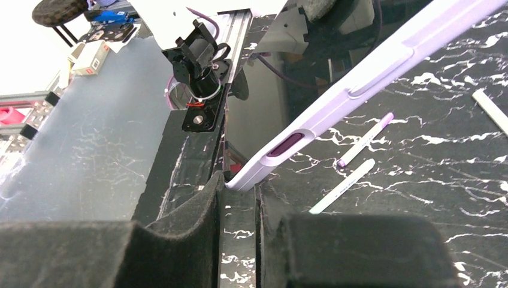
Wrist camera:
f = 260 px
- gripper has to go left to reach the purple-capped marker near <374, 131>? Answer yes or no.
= no
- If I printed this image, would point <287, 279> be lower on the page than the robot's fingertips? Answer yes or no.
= yes
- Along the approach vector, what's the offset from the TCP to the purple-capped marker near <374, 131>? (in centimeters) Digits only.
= 19.5
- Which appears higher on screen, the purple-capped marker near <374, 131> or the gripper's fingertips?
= the purple-capped marker near <374, 131>
